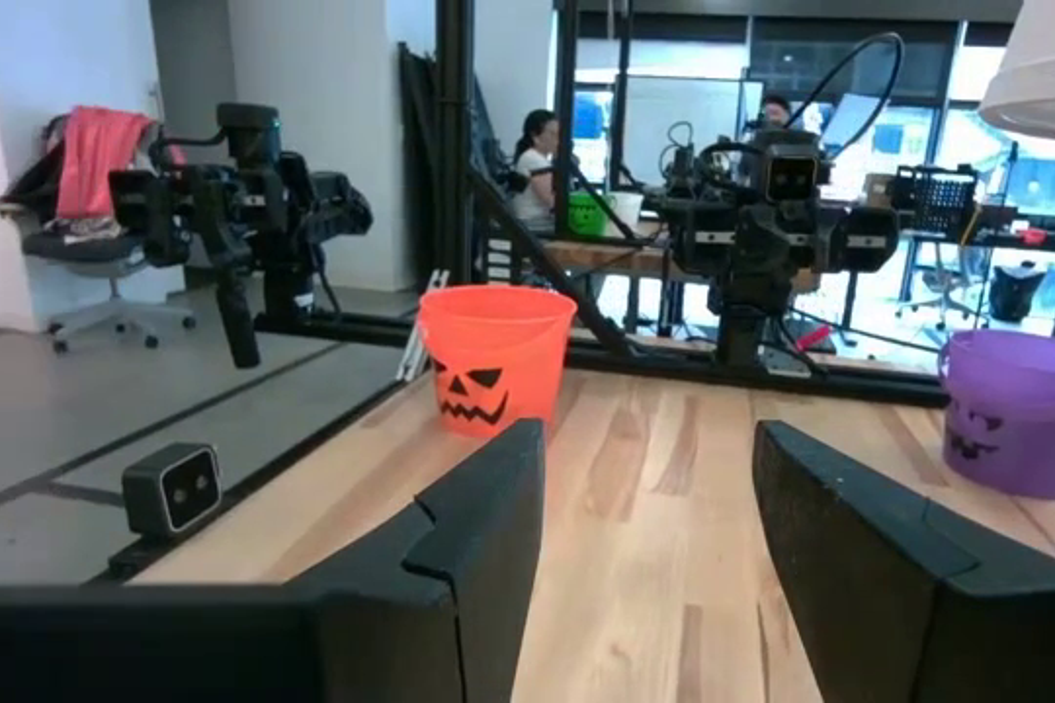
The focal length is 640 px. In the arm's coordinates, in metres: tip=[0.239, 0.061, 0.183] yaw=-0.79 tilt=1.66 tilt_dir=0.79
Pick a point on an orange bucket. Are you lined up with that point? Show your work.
Orange bucket: pixel (495, 325)
Spot straight below the gripper: below the picture
Offset right in the picture ~ -0.097 m
Offset up in the picture ~ 0.423 m
Picture right, in the arm's axes = (cos(yaw), sin(yaw)) = (cos(-0.79), sin(-0.79)) = (0.704, -0.710)
Picture up, in the arm's axes = (-sin(yaw), cos(yaw)) = (0.710, 0.704)
Move = offset right * picture right + offset up * picture up = -0.097 * (0.704, -0.710) + 0.423 * (0.710, 0.704) = (0.232, 0.367) m
Target = tip + move = (0.239, 0.061) + (0.232, 0.367) = (0.471, 0.428) m
Length of the move = sqrt(0.232**2 + 0.367**2) = 0.434 m
Lined up (within 0.02 m)? 0.434 >= 0.02, so no
